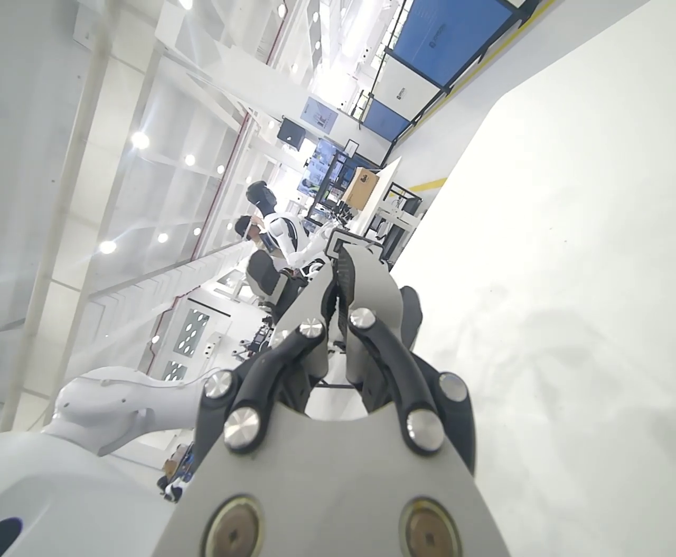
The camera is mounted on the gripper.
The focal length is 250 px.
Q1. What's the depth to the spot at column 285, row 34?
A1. 451.8 cm

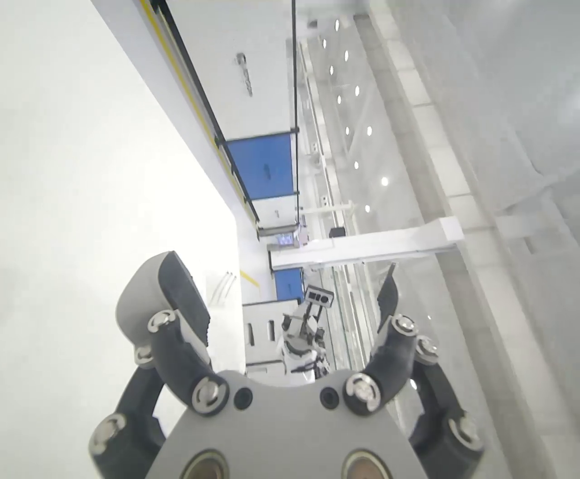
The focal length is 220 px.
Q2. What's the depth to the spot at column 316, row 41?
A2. 525.6 cm

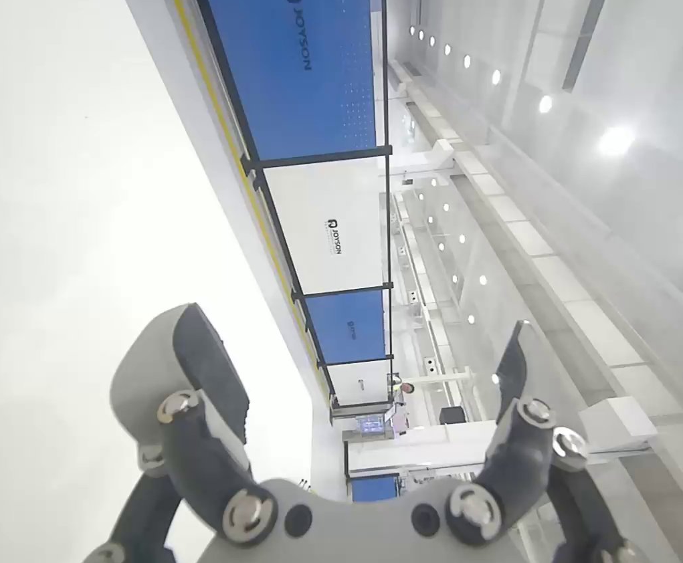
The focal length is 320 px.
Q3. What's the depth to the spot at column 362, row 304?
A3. 304.9 cm

